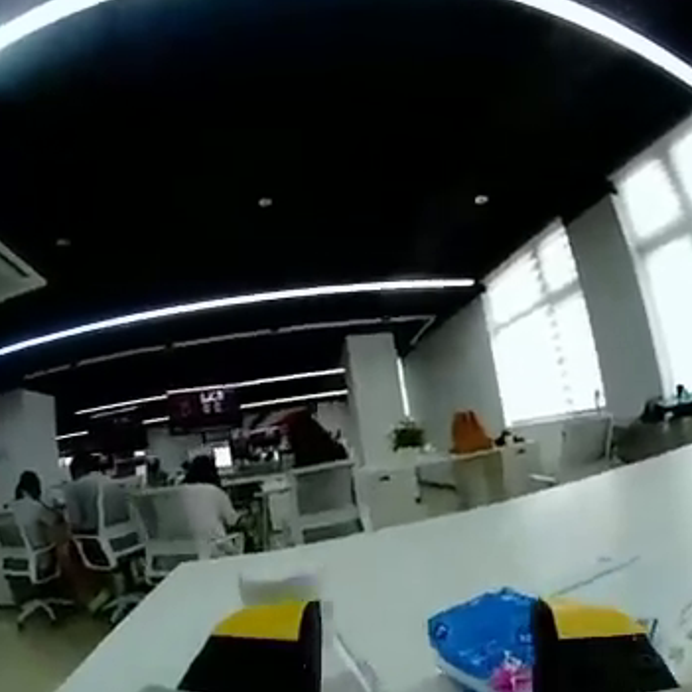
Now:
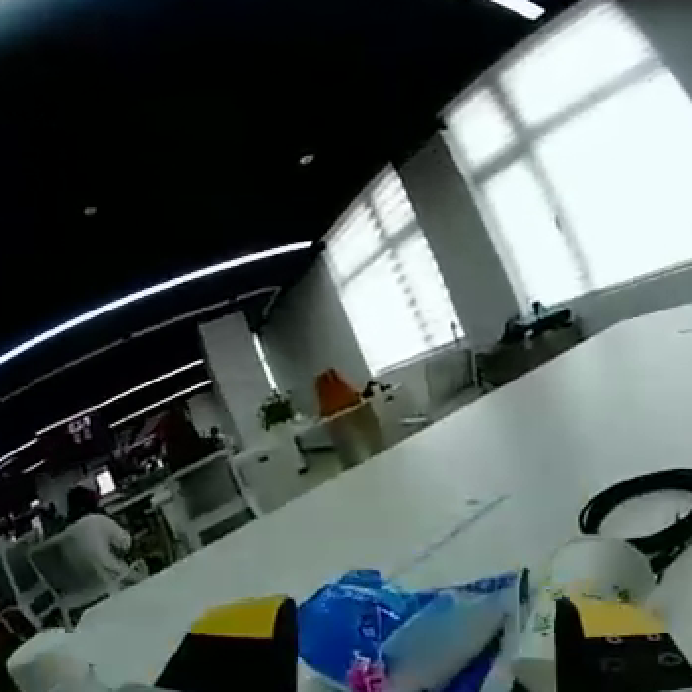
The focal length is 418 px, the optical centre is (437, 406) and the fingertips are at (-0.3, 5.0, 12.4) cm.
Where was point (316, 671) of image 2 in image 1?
[454, 667]
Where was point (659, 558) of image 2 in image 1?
out of view
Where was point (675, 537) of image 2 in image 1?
out of view
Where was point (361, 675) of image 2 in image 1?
[509, 674]
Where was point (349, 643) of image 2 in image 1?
[504, 646]
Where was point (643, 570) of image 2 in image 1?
out of view
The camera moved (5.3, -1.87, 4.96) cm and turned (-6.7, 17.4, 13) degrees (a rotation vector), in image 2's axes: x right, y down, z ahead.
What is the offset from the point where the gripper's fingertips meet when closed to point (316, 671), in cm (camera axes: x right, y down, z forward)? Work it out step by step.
Match in image 1: (454, 667)
Lens distortion: too large to triangulate
Depth ≈ 23.5 cm
Right of the camera ≈ -8.3 cm
Down from the camera ≈ 18.1 cm
From the fingertips = (right, down, depth) - fingertips = (-8.3, 18.1, 23.5) - (-0.3, 5.0, 12.4) = (-8.0, 13.1, 11.1) cm
Is that point where the fingertips would close? no
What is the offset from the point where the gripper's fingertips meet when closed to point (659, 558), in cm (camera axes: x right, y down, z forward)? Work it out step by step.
Match in image 1: out of view, so can't triangulate
Depth ≈ 27.3 cm
Right of the camera ≈ 17.1 cm
Down from the camera ≈ 11.8 cm
From the fingertips = (right, down, depth) - fingertips = (17.1, 11.8, 27.3) - (-0.3, 5.0, 12.4) = (17.4, 6.8, 14.9) cm
Is that point where the fingertips would close? no
